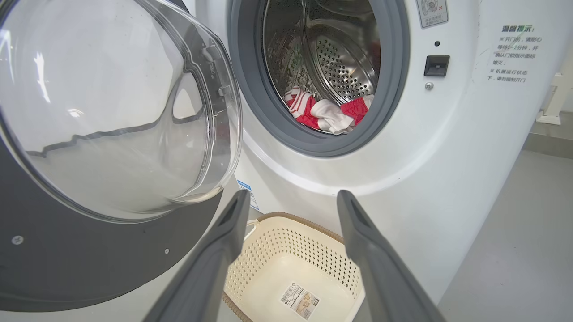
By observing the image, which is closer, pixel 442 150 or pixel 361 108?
pixel 442 150

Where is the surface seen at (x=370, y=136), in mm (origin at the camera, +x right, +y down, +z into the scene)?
(131, -38, 334)

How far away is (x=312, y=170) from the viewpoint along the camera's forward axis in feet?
1.522

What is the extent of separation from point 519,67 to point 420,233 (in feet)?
0.843

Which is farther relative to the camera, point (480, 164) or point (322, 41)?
point (322, 41)

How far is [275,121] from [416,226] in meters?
0.329

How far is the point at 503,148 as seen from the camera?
0.218 metres

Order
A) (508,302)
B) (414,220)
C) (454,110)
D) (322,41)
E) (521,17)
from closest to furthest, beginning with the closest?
(521,17) → (454,110) → (414,220) → (508,302) → (322,41)

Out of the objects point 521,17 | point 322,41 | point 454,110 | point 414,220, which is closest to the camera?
point 521,17

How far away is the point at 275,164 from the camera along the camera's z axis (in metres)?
0.526

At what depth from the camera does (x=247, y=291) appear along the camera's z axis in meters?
0.519

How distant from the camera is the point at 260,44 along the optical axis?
0.460 metres

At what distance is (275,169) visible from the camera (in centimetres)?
52.3

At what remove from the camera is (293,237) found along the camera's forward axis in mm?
548

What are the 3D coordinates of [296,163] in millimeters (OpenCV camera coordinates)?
(22, 5, 487)

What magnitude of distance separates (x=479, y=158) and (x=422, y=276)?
26.0cm

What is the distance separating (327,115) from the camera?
478 mm

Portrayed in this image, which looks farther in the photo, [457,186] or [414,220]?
[414,220]

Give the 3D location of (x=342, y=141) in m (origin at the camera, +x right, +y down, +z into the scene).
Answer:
(0.096, -0.033, 0.373)

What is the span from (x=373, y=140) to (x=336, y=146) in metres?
0.066

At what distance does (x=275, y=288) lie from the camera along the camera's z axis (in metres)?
0.518

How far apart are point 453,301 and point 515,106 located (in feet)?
1.427

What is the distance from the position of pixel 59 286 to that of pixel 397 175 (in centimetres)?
41.5
